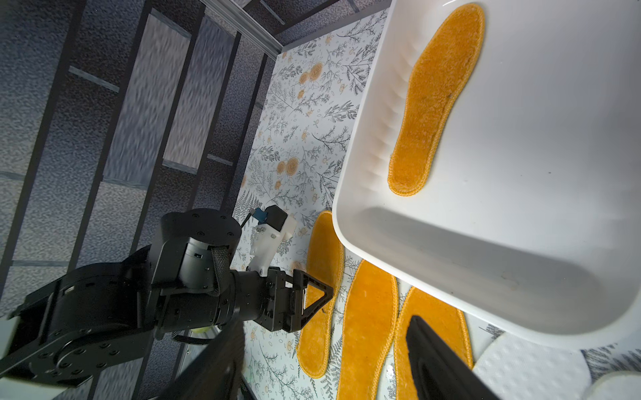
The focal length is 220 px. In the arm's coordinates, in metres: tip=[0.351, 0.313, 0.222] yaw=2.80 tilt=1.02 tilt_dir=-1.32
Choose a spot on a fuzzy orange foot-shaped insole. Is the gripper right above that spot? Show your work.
Fuzzy orange foot-shaped insole: at (446, 63)
Spot straight below the gripper: (451, 302)
Offset right in the picture ~ 0.039 m (measured parallel to the ground, though from here the point appears left of the landing spot)
Offset up in the picture ~ 0.269 m
Picture right, in the arm's axes = (cos(yaw), sin(yaw)) = (cos(2.80), sin(2.80)) = (-0.942, 0.335)
Picture up, in the arm's axes = (-sin(yaw), cos(yaw)) = (-0.335, -0.942)
Move = offset right * picture right + offset up * picture up = 0.039 * (-0.942, 0.335) + 0.269 * (-0.335, -0.942) = (-0.127, -0.240) m
New position = tip + move = (0.351, 0.313) + (-0.127, -0.240) = (0.224, 0.073) m
Distance to move = sqrt((-0.127)**2 + (-0.240)**2) = 0.272 m
Lined up (within 0.02 m)? 0.272 >= 0.02, so no
